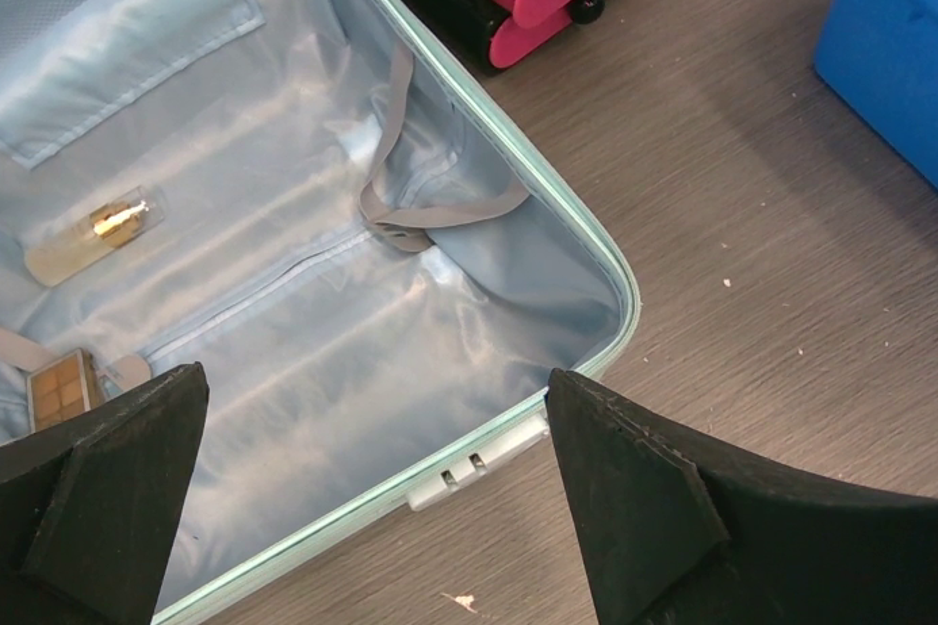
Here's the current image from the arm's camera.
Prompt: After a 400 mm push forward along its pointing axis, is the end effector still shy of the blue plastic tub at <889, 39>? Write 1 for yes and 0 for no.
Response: 0

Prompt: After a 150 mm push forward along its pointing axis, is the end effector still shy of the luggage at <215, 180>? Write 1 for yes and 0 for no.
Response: 1

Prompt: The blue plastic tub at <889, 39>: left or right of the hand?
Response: right

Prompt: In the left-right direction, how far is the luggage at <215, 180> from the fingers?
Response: 14.9 cm to the left

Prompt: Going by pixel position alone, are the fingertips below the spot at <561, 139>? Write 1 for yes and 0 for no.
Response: 1

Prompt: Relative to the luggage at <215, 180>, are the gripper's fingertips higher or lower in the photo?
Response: lower

